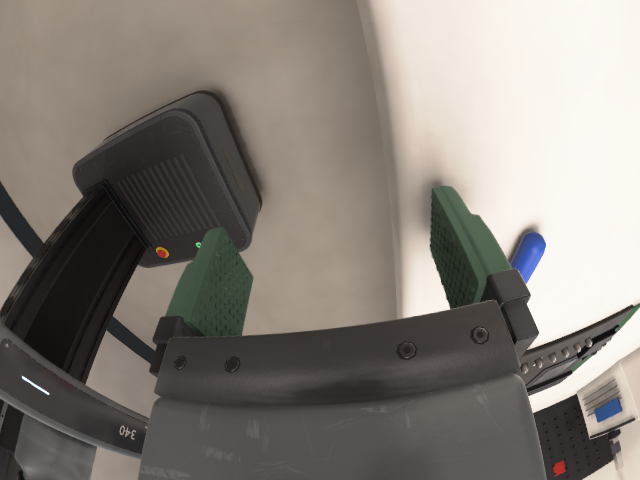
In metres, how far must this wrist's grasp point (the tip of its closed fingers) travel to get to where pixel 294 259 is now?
1.076

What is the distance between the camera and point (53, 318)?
405 mm

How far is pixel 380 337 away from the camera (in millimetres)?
62

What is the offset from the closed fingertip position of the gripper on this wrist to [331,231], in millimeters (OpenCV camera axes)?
(39, -32, 959)

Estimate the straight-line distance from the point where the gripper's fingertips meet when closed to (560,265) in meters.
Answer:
0.187

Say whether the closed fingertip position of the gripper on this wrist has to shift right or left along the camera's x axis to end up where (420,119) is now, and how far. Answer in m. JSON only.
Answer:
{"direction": "right", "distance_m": 0.035}

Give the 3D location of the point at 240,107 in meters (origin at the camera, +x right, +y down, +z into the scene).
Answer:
(-0.239, -0.399, 0.757)

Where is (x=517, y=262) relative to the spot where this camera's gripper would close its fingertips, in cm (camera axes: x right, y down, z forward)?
(11.7, 1.5, 1.2)

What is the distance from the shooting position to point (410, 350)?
0.188 ft

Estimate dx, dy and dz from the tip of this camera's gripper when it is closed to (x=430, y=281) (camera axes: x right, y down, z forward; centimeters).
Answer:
(6.6, 2.8, 3.8)

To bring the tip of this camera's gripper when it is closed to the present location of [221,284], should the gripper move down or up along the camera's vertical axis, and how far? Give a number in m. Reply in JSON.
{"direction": "down", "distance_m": 0.020}

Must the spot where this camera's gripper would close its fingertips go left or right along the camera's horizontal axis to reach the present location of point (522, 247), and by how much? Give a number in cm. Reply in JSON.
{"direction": "right", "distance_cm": 11.5}

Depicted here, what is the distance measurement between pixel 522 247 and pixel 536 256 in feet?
0.035

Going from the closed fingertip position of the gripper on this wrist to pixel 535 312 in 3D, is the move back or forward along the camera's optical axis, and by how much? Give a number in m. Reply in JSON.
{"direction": "forward", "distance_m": 0.077}

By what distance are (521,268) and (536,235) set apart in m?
0.023

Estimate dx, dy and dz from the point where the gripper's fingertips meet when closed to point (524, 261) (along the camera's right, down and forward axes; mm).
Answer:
(118, 14, 6)

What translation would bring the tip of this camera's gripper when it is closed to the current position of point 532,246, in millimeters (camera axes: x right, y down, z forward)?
(118, 5, -1)

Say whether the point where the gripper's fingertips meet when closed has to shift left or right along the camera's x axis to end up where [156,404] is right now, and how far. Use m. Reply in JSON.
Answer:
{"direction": "left", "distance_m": 0.050}

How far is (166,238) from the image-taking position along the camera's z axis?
0.778m
